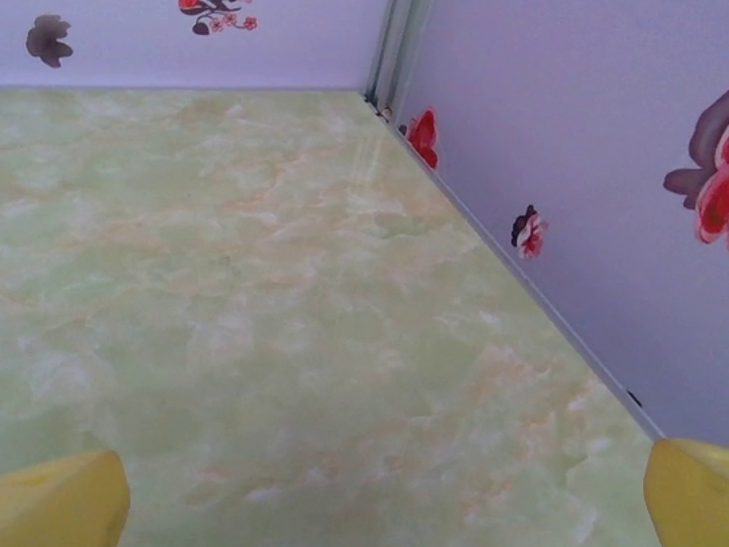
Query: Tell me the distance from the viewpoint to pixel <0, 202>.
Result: 31 centimeters.
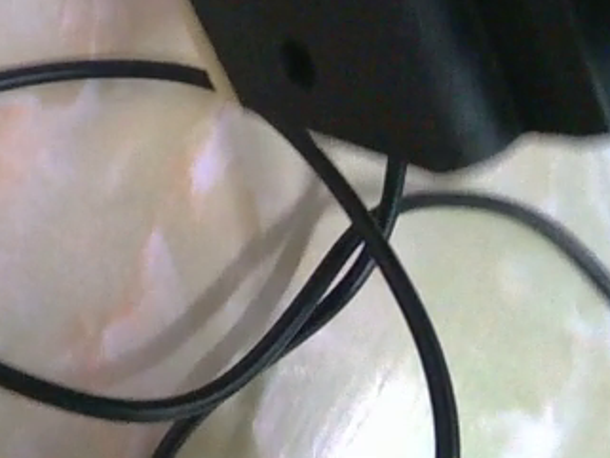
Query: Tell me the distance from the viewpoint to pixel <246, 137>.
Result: 13 centimeters.
